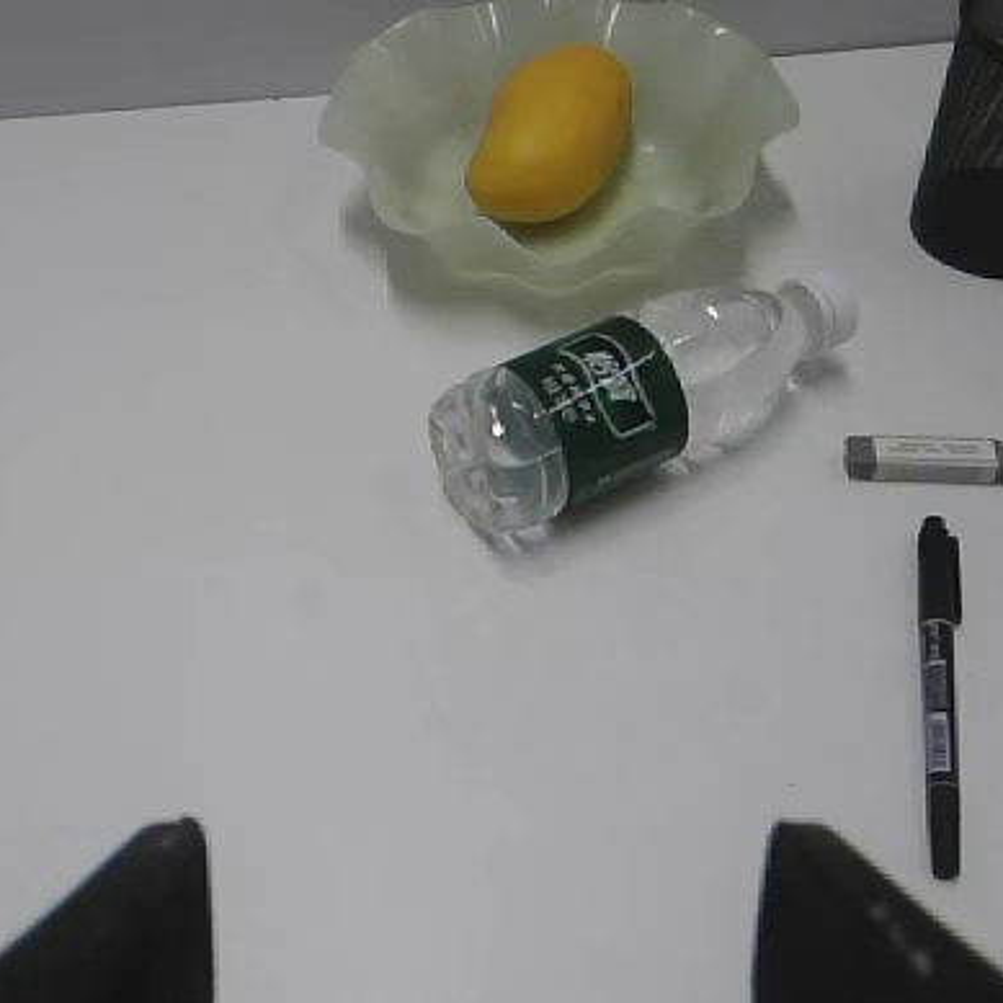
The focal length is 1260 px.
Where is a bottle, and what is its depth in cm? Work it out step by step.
Pixel: (684, 375)
Edge pixels: (617, 317), (674, 455)
Span in pixels = √((674 − 617)² + (455 − 317)²) = 149 px
Real span ≈ 5.4 cm
Depth = focal length × real span ÷ span in pixels = 1260 × 5.4 ÷ 149 = 45.7 cm
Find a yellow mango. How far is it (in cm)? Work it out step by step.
Pixel: (558, 127)
Edge pixels: (491, 113), (619, 159)
Span in pixels = √((619 − 491)² + (159 − 113)²) = 136 px
Real span ≈ 6.2 cm
Depth = focal length × real span ÷ span in pixels = 1260 × 6.2 ÷ 136 = 57.4 cm
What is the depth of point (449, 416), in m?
0.451
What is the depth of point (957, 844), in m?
0.375
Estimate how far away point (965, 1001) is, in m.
0.085
